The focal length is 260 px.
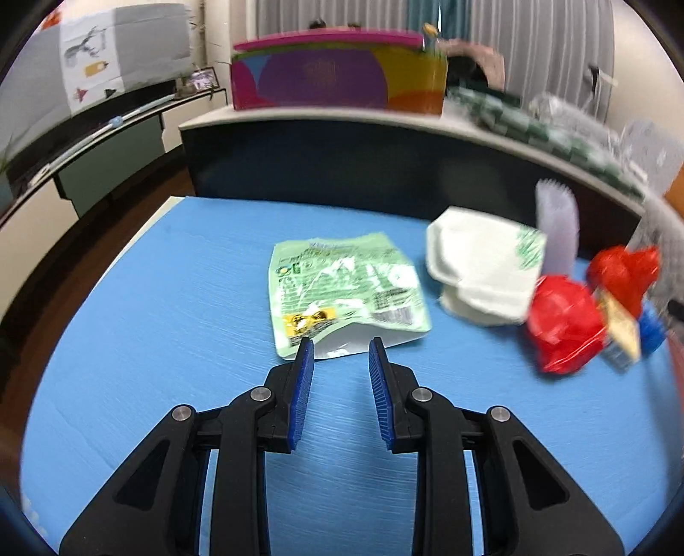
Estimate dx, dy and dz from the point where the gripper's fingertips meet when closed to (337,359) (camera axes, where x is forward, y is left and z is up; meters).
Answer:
(0.024, 0.003, -0.014)

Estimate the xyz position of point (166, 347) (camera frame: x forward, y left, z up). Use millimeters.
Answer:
(151, 124, -48)

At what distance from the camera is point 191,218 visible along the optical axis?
0.834 ft

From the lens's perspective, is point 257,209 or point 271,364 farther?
point 257,209

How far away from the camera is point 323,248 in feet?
0.667

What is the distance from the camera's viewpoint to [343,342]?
0.504 ft

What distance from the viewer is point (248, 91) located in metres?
0.228

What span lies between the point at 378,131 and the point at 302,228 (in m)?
0.115

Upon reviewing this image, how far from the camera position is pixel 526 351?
6.06 inches

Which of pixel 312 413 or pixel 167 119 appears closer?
pixel 312 413

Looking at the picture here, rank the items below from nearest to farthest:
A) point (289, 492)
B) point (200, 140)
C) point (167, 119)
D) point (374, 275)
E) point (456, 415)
point (456, 415) < point (289, 492) < point (374, 275) < point (200, 140) < point (167, 119)

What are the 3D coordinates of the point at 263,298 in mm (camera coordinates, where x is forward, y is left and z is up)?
(186, 57, -14)

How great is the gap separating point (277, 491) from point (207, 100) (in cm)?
168.9

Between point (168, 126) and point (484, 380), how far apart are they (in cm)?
147.0

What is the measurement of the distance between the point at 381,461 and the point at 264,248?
0.617 feet

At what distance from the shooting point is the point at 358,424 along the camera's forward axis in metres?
0.127

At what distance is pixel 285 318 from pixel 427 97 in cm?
23.9

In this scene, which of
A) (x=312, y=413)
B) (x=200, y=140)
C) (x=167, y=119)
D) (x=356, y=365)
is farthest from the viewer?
(x=167, y=119)

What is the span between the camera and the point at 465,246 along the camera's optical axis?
0.175 m

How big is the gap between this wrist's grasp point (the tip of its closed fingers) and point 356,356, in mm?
30

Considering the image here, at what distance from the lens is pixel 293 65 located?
0.199 metres

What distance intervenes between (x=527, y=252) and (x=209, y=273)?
250 mm

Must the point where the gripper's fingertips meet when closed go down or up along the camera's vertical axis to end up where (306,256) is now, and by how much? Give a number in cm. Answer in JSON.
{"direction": "up", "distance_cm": 5.1}

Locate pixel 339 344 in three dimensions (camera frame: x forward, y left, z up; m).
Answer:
(0.154, 0.002, -0.039)

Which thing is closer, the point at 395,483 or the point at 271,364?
the point at 395,483

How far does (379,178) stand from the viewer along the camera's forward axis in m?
0.238

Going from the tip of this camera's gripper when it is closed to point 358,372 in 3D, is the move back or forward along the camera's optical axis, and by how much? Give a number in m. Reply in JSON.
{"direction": "forward", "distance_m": 0.019}
